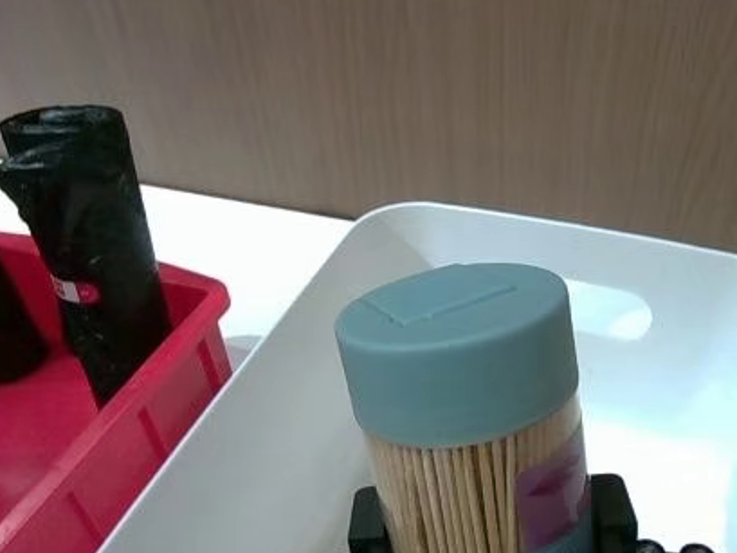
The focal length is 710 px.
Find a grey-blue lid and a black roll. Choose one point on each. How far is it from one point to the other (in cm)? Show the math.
Grey-blue lid: pixel (460, 355), depth ≈ 11.9 cm
Black roll: pixel (67, 175), depth ≈ 28.5 cm
Gap in the image plane ≈ 17.2 cm
Depth gap = 28.5 − 11.9 = 16.6 cm
Total distance = √(gap in the image plane² + depth gap²) = √(17.2² + 16.6²) = 23.9 cm
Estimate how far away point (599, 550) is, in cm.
14.5
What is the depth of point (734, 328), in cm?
31.0
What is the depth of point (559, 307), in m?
0.13
